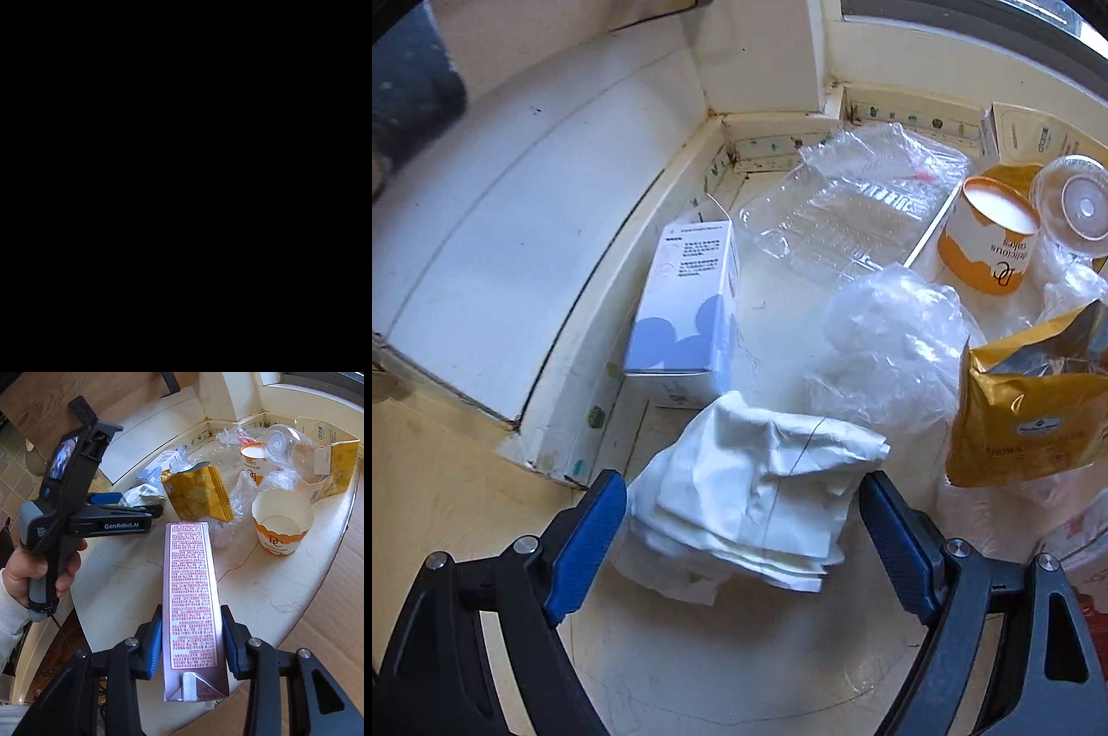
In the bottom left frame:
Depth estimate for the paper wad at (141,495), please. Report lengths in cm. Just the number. 23.0
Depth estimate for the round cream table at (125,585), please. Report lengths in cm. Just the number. 21.4
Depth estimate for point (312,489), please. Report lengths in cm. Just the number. 13.3
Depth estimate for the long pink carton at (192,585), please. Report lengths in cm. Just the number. 10.9
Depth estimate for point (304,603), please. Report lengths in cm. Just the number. 12.4
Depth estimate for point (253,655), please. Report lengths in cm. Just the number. 6.4
